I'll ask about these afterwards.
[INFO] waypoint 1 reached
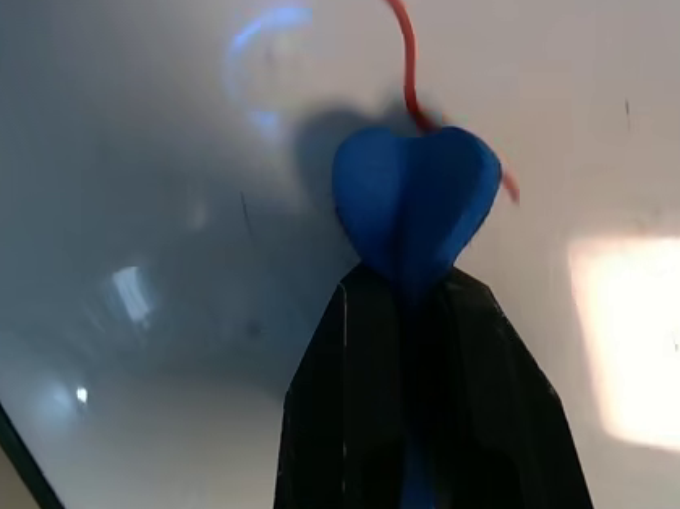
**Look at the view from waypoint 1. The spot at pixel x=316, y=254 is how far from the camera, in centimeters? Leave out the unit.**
14

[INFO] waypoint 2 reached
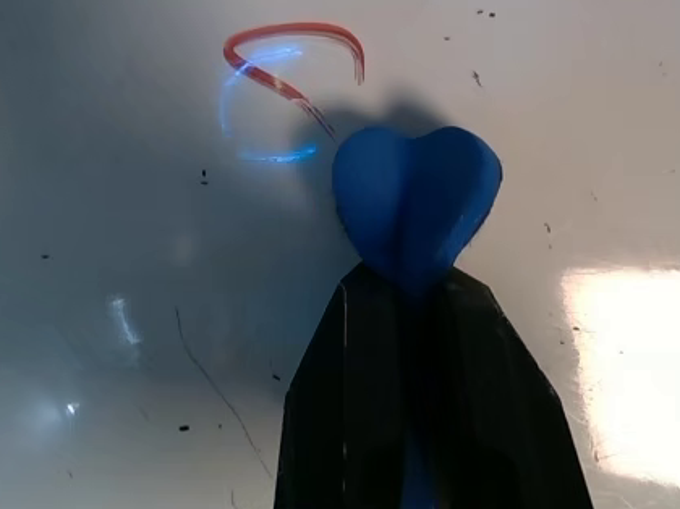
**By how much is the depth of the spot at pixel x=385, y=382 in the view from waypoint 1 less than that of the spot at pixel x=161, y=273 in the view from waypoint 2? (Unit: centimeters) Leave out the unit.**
5

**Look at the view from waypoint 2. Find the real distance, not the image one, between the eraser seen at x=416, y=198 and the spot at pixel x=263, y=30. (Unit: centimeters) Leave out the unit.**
5

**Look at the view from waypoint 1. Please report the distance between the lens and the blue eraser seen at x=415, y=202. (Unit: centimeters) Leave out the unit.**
12

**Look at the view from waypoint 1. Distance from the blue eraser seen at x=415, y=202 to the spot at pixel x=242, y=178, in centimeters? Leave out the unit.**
4

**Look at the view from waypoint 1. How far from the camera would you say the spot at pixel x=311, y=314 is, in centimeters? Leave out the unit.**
14

